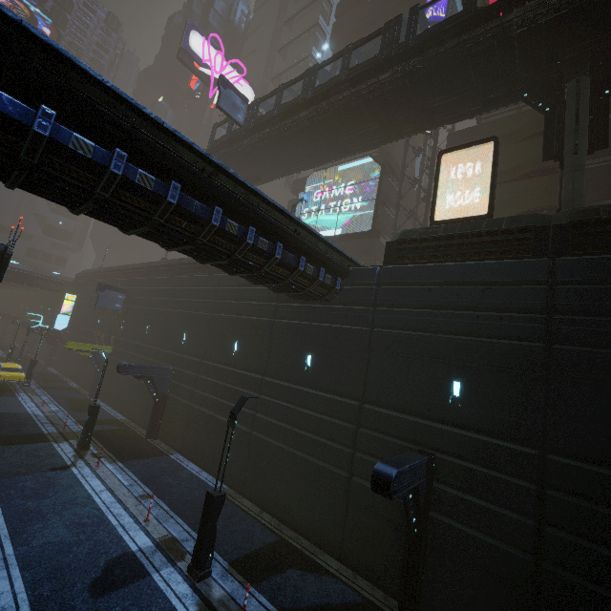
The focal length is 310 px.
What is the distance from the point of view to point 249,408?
16547 mm

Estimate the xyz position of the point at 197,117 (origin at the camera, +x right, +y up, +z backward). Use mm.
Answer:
(-24163, 41833, -68125)

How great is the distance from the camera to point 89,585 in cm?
867

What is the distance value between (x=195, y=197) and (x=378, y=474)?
359 inches

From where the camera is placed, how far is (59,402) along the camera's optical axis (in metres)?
25.6

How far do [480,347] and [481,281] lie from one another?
2399 millimetres

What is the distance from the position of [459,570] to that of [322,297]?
10.6m

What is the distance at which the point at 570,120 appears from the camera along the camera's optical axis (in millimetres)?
13023

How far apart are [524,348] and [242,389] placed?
13.4 metres

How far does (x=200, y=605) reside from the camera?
8.71m

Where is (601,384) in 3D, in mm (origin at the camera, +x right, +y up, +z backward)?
(8331, -2214, -8586)

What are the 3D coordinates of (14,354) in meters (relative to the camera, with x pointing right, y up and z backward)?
(-42.85, -7.25, -45.03)

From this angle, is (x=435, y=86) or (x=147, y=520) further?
(x=435, y=86)

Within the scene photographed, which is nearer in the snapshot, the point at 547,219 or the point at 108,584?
the point at 108,584

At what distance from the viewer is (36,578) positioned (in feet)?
28.2

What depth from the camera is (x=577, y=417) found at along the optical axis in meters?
8.73

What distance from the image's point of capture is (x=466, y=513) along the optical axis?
9602 mm

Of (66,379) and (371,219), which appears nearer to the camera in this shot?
(371,219)

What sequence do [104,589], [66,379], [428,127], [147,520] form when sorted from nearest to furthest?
[104,589], [147,520], [428,127], [66,379]

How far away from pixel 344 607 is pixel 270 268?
36.9 feet

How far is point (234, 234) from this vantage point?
9.59 metres

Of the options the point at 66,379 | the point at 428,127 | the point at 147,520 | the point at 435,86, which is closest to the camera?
the point at 147,520

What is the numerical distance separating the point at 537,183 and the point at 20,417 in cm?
3779
